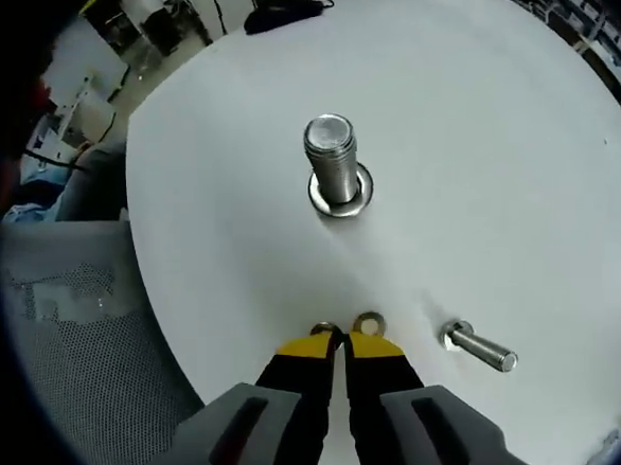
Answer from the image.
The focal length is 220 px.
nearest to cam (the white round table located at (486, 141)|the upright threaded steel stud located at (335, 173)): upright threaded steel stud
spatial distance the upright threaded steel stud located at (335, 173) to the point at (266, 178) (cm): 8
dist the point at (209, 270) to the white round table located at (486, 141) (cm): 23
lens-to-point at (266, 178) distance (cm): 15
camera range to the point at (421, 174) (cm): 13
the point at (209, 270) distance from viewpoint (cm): 15
